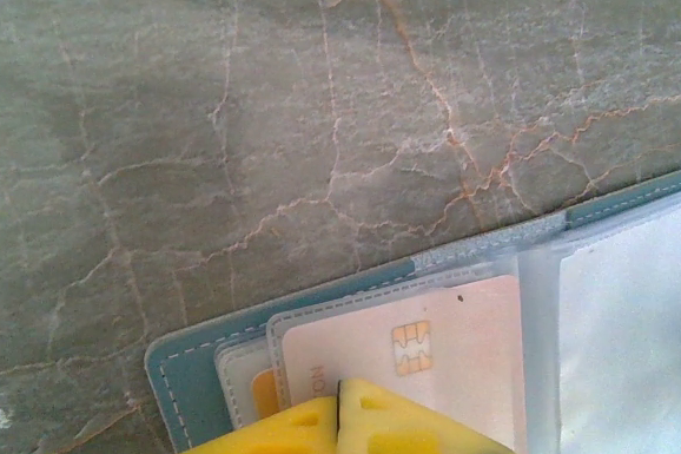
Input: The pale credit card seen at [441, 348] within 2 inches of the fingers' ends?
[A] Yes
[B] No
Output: A
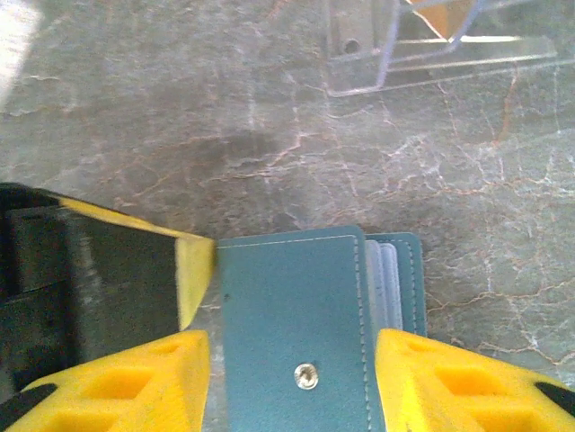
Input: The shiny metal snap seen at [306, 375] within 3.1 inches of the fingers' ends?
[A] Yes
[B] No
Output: A
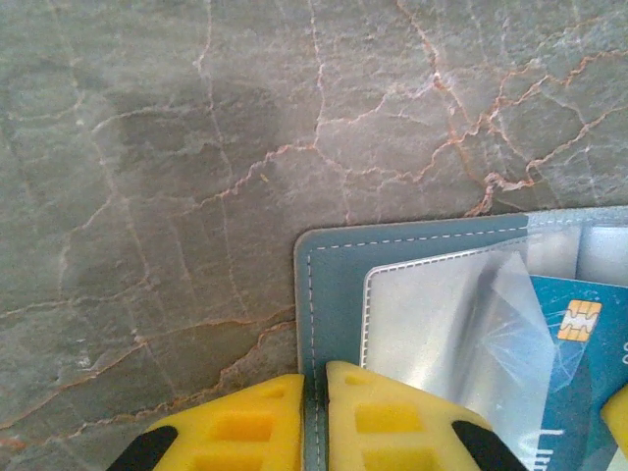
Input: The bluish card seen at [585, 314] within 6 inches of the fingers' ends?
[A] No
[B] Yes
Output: B
